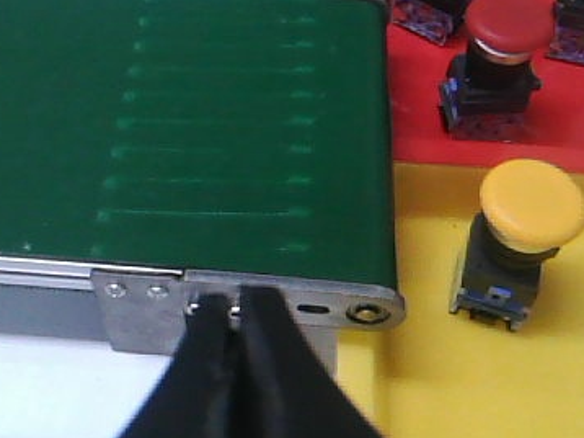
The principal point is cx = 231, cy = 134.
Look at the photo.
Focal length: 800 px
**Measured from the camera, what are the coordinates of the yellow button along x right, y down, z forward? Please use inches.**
(4.4, 1.0, 11.8)

